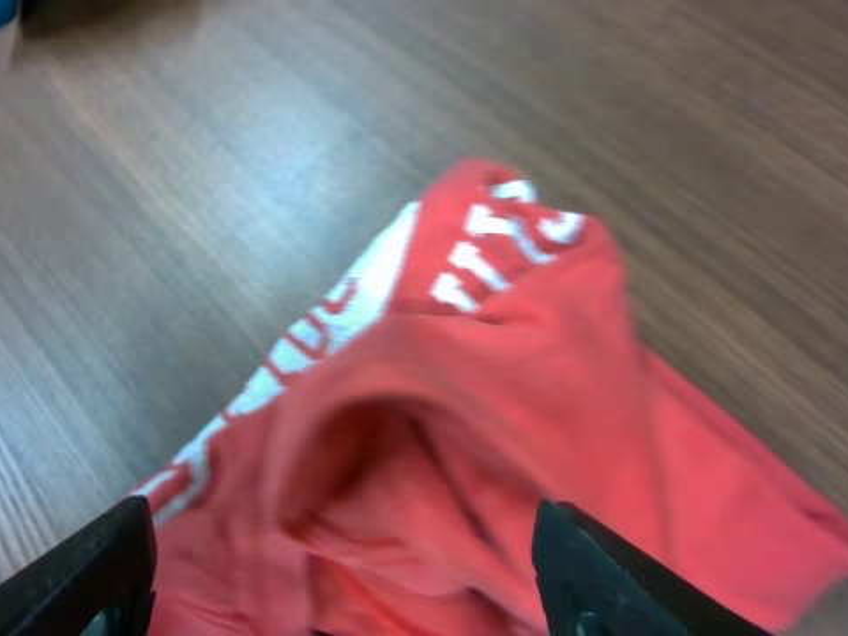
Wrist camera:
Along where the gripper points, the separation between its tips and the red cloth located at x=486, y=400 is 2.5in.
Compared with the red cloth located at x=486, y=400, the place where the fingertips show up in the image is lower.
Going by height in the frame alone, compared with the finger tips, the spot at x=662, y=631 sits lower.
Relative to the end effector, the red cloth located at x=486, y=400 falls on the right.
